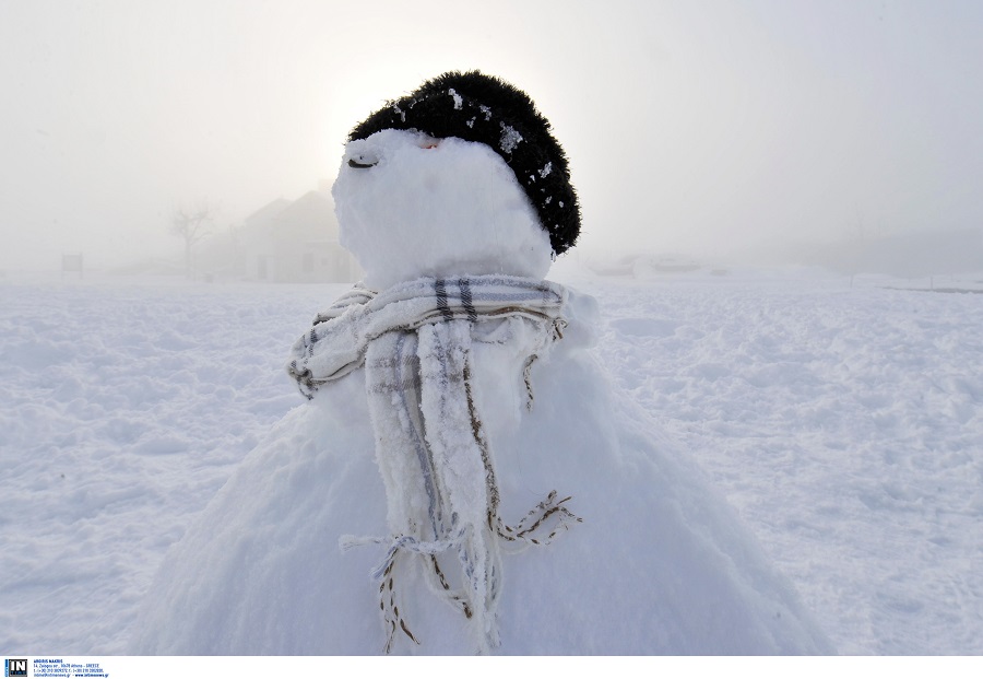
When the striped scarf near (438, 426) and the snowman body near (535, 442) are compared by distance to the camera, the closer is the striped scarf.
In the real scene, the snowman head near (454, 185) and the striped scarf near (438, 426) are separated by 30.0 centimetres, point to point.
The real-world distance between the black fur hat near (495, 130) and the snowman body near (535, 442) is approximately 42.3 centimetres.
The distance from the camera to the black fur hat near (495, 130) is 79.1 centimetres.
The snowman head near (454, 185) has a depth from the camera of 74.6 centimetres.
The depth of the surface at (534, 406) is 84.8 centimetres.
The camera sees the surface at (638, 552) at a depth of 75.0 centimetres.
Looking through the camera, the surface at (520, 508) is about 76.7 centimetres away.
